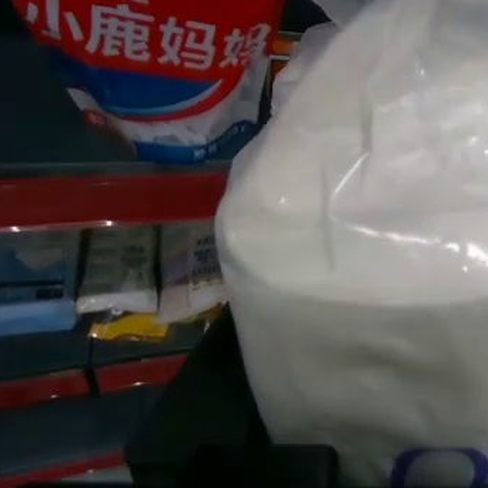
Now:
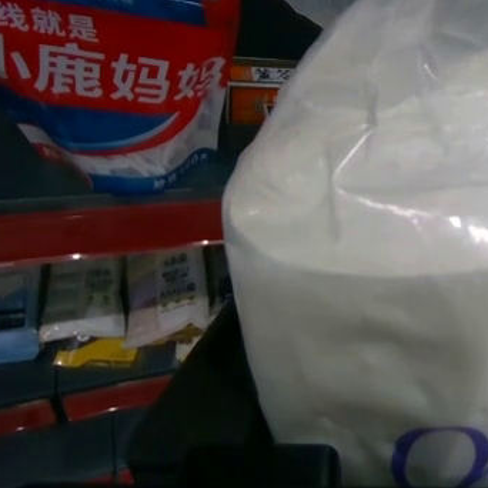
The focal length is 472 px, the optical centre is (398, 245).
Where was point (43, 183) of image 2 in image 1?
[88, 148]
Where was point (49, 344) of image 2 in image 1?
[85, 316]
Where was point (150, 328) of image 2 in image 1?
[181, 306]
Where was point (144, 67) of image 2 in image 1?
[192, 31]
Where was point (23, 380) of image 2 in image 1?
[59, 349]
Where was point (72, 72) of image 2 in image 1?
[122, 34]
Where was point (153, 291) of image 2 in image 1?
[185, 270]
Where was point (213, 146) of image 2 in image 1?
[253, 118]
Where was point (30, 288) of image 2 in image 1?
[69, 261]
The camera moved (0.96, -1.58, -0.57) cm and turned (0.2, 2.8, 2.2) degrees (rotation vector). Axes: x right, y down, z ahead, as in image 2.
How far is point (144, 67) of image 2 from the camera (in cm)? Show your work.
Match in image 1: (192, 31)
Lens distortion: small
Without the rotation = (192, 31) rotated by (-0.2, -2.8, -2.2) degrees = (156, 37)
Disparity in y = 37 − 67 = -30 px
Pixels from centre = 37 − 245 = -208 px
Depth = (focal length × move down − pixels from centre × move ahead) / disparity = (472 × (-1.58) − (-208) × (-0.57)) / (-30) = (-745.76 − 118.56) / (-30) = -864.32 / (-30) = 28.8 cm
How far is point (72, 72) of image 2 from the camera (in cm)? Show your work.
Match in image 1: (122, 34)
Lens distortion: small
Without the rotation = (122, 34) rotated by (-0.2, -2.8, -2.2) degrees = (82, 41)
Disparity in y = 41 − 72 = -31 px
Pixels from centre = 41 − 245 = -204 px
Depth = (focal length × move down − pixels from centre × move ahead) / disparity = (472 × (-1.58) − (-204) × (-0.57)) / (-31) = (-745.76 − 116.28) / (-31) = -862.04 / (-31) = 27.8 cm
